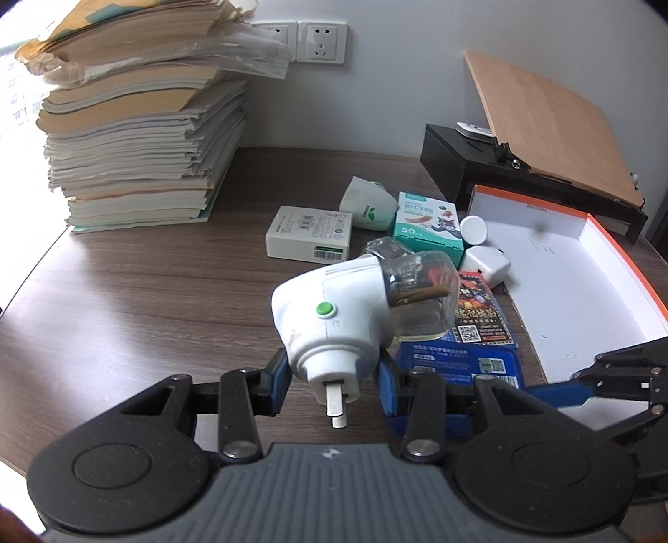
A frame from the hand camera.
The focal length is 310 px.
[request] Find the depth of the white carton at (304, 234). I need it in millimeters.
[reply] 278 millimeters
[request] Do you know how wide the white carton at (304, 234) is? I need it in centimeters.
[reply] 7.5 centimeters
